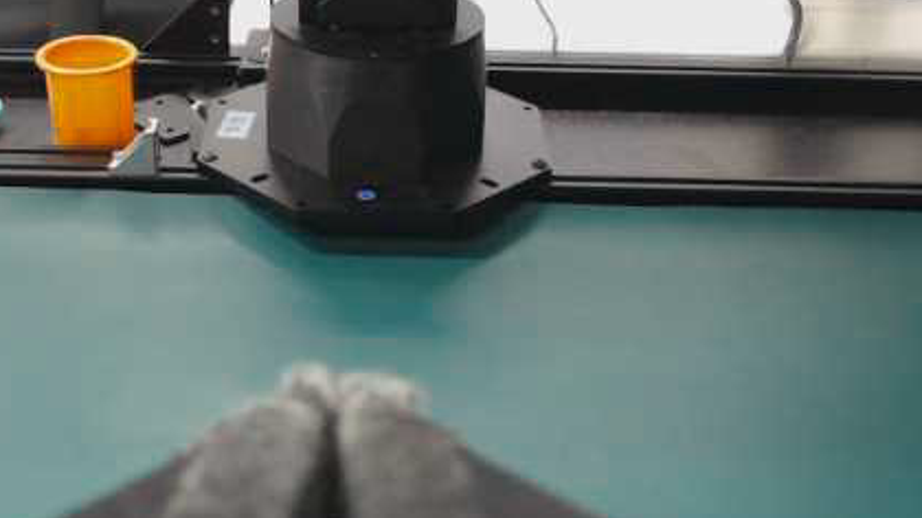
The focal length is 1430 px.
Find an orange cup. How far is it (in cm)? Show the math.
Position in the image: (88, 88)
Edges: (47, 92), (135, 92)
Size in the image = 135 - 47 = 88 px
Real size ≈ 5.4 cm
Depth = focal length · real size / size in the image = 1430 · 5.4 / 88 = 87.8 cm
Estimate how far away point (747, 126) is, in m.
0.953
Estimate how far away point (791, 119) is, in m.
0.965
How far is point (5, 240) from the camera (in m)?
0.807
